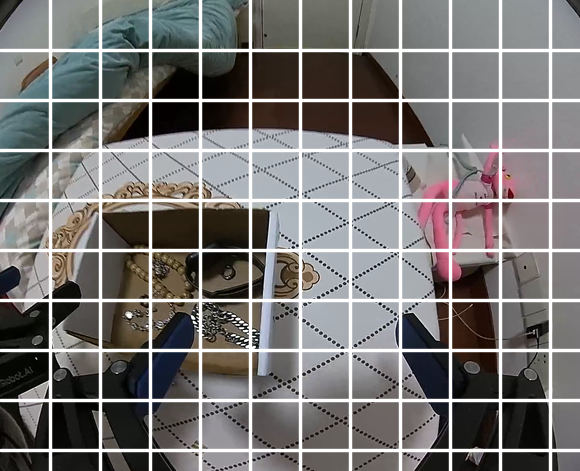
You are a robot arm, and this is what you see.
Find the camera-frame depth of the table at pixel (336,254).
9.7 in

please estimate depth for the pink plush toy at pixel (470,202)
21.4 in

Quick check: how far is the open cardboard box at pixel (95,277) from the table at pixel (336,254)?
9.7 in

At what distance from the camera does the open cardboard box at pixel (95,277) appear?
6.9 in

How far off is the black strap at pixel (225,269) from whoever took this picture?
9.1 in

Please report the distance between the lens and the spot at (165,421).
6.1 in

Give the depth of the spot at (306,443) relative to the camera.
6.1 in

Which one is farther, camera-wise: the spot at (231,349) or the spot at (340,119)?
the spot at (340,119)

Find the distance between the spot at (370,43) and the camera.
57.7 in

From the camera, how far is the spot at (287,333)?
8.1 in

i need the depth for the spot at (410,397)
6.8 in

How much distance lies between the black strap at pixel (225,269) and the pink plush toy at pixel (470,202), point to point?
26.0 in

